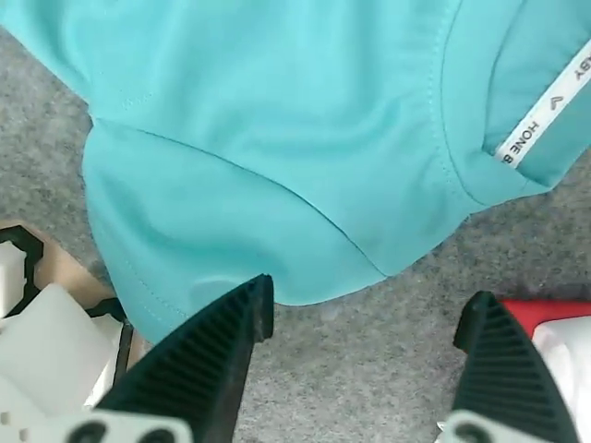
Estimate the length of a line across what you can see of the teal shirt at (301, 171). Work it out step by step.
Actual span ≈ 20.2 cm
Opposite edges: (83, 171), (566, 171)
Apparent span = 566 − 83 = 483 px
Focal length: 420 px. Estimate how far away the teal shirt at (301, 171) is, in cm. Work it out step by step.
Depth = focal length × actual span ÷ apparent span = 420 × 20.2 ÷ 483 = 17.6 cm
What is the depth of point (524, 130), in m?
0.17
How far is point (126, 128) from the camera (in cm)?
16.4
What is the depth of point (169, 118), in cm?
16.3
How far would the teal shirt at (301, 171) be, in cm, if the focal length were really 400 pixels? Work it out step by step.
Depth = focal length × actual span ÷ apparent span = 400 × 20.2 ÷ 483 = 16.7 cm
